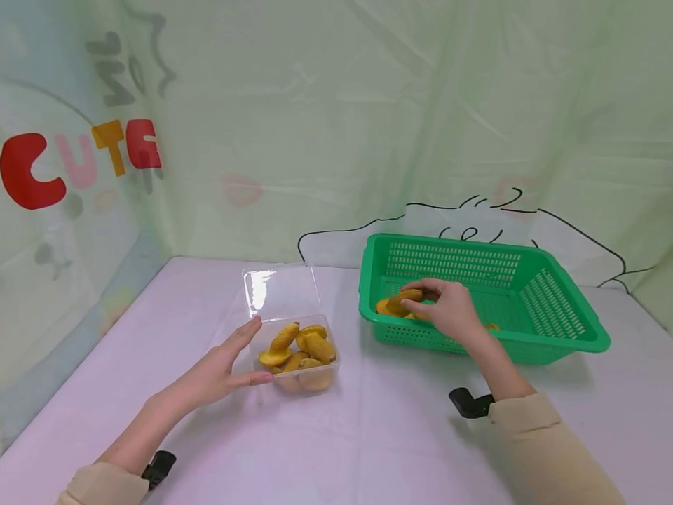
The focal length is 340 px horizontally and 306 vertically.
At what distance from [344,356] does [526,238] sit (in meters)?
0.449

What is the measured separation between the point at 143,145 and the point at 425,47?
50.7 centimetres

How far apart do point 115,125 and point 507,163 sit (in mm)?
652

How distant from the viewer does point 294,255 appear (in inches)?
29.96

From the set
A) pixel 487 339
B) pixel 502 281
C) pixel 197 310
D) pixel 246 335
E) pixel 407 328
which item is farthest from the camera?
pixel 502 281

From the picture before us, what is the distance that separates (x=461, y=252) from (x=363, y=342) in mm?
294

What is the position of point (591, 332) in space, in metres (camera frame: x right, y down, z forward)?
(0.361, 0.125, 0.503)

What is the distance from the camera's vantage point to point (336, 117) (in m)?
0.550

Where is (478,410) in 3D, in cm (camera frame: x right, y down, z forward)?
(16.9, 20.9, 41.4)

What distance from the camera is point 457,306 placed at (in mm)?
443

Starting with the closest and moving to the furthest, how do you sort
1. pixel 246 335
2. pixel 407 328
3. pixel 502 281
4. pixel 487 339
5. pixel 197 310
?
pixel 487 339 < pixel 246 335 < pixel 407 328 < pixel 197 310 < pixel 502 281

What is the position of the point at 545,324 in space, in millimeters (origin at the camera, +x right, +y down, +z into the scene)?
(361, 138, 609)

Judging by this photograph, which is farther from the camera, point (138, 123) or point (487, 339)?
point (138, 123)

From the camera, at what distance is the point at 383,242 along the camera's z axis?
692 mm

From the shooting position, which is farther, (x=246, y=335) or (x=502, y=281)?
(x=502, y=281)

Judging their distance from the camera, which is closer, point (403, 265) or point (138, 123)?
point (138, 123)

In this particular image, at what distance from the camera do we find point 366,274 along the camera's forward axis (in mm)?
592

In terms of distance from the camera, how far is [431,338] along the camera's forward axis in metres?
0.542

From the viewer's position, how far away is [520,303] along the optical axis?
2.229ft

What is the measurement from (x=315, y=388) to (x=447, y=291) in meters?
0.249

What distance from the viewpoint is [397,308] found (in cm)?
53.6

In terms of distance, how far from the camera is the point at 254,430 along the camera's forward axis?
44.7cm

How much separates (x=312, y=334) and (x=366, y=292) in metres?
0.114
